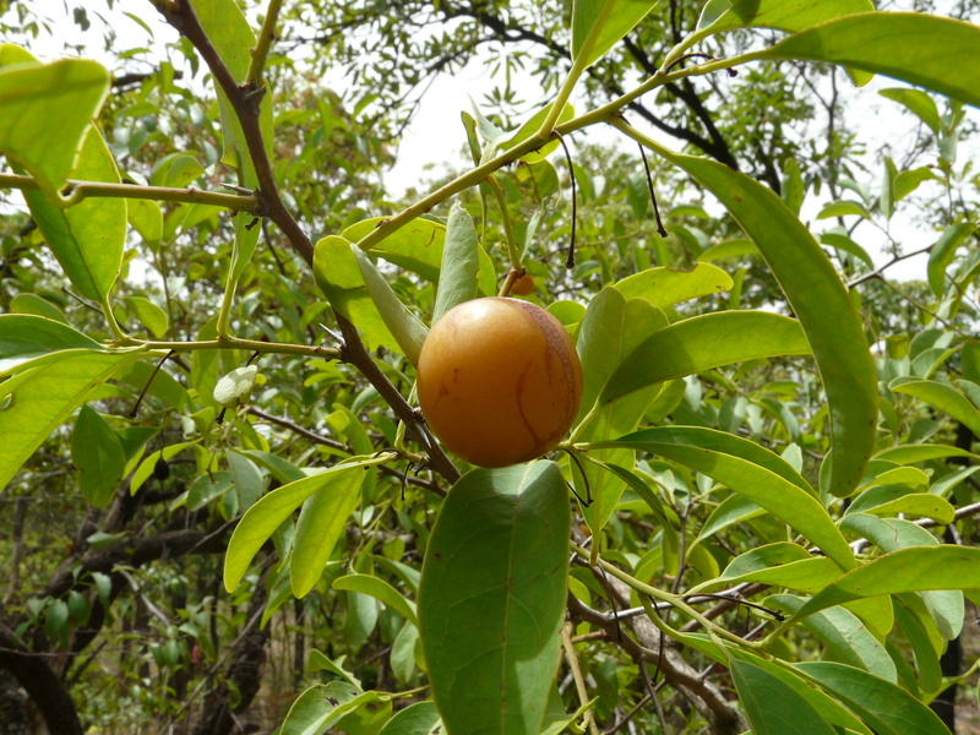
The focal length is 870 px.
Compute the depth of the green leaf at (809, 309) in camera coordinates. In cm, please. It's about 13.7 cm away.
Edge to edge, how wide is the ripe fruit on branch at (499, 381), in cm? Roughly 2.8 cm.
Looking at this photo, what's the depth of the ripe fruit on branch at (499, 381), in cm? Somewhere near 14.5 cm.
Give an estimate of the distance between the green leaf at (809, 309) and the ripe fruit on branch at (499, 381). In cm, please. Close to 5.1 cm.
